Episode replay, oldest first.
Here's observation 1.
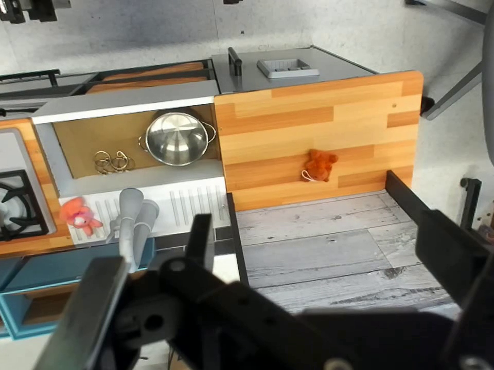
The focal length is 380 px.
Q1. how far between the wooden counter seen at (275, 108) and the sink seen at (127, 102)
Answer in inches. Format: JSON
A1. {"estimate_in": 11}

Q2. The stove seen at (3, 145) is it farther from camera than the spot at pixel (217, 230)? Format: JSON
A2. {"estimate": false}

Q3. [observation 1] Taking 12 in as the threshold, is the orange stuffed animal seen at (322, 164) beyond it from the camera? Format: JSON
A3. {"estimate": true}

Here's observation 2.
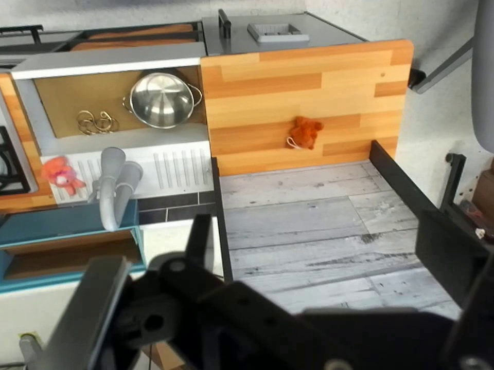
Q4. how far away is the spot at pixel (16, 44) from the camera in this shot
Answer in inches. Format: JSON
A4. {"estimate_in": 38}

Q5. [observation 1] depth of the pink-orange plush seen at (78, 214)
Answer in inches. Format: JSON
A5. {"estimate_in": 29}

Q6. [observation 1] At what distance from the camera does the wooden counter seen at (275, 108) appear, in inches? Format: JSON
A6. {"estimate_in": 27}

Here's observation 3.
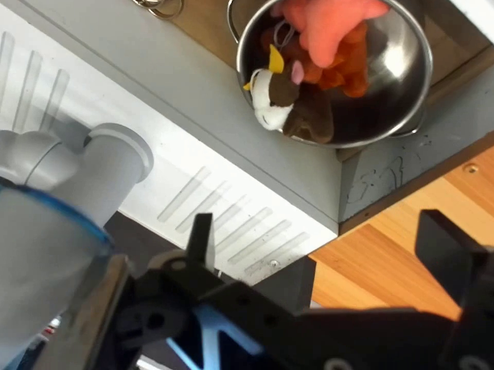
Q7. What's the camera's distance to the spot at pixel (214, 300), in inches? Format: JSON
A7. {"estimate_in": 4}

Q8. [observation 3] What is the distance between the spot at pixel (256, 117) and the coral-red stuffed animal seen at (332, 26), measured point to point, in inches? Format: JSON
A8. {"estimate_in": 3}

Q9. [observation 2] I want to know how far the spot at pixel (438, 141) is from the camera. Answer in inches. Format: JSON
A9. {"estimate_in": 55}

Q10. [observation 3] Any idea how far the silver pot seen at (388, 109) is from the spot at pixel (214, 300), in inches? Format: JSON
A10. {"estimate_in": 8}

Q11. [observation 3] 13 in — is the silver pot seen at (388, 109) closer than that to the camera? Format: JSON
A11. {"estimate": true}

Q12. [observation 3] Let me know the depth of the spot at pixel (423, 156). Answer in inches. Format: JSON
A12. {"estimate_in": 10}

